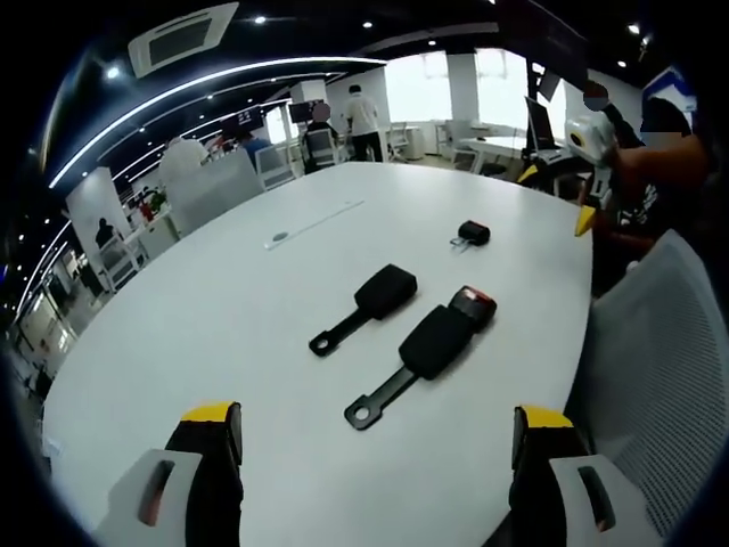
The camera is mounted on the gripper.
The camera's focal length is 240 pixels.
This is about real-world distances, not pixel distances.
A straight line from the point at (506, 348) to the point at (510, 405) would be 70 mm long.
The point at (560, 227) sits 426 mm from the camera.
The picture puts the point at (491, 199) at a depth of 552 mm.
